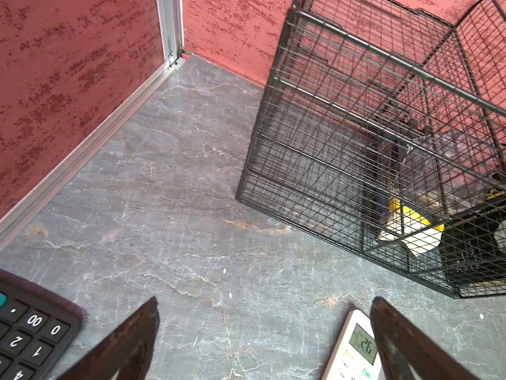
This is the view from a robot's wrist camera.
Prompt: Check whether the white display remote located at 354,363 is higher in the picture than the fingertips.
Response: No

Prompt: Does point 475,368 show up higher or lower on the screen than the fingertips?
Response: Lower

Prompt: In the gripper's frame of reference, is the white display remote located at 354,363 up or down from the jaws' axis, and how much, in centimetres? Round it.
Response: Down 20 centimetres

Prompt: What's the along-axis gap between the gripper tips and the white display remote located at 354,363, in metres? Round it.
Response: 0.08 metres

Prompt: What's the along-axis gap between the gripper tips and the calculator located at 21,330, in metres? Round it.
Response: 0.06 metres

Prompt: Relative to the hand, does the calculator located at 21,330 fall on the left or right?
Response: Left

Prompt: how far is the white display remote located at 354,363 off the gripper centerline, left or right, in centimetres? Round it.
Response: Right 11 centimetres

